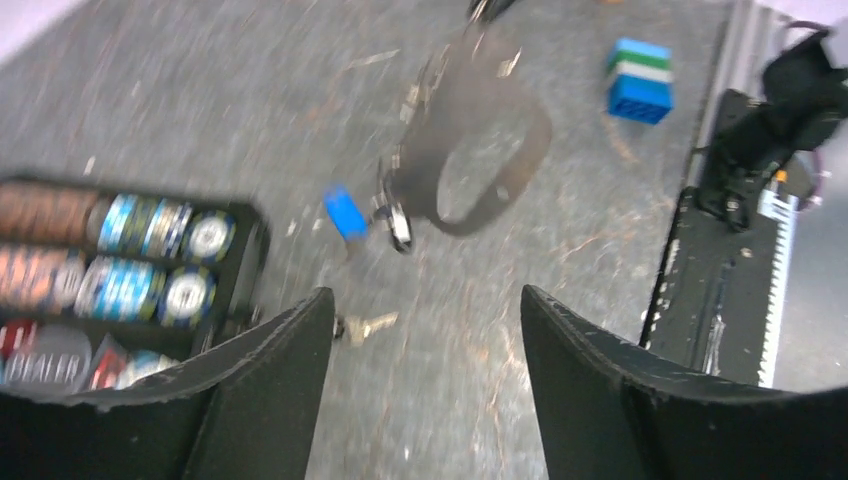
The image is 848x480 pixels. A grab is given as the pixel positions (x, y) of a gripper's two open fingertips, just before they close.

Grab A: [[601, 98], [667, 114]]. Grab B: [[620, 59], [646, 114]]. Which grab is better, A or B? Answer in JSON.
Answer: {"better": "A", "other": "too_narrow"}

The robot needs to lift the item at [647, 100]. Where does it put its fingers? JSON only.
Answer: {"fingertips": [[600, 98], [668, 119]]}

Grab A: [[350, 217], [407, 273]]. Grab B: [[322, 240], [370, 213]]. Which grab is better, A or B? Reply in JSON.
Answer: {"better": "B", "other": "finger_hits_object"}

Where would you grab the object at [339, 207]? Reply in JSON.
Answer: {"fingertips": [[325, 236], [367, 216]]}

